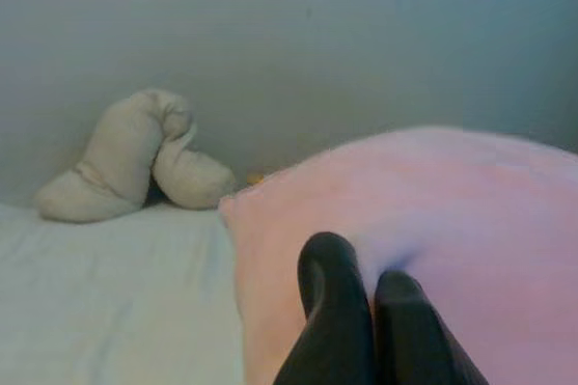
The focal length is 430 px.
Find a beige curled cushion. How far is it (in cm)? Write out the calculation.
Position in the image: (134, 155)
Endpoints: (125, 98), (137, 210)
Apparent span = √((137 - 125)² + (210 - 98)²) = 113 px
Real span ≈ 27.2 cm
Distance = focal length × real span / apparent span = 430 × 27.2 / 113 = 103.5 cm
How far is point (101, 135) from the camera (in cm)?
103.0
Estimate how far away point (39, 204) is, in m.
1.023
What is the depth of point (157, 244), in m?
0.899
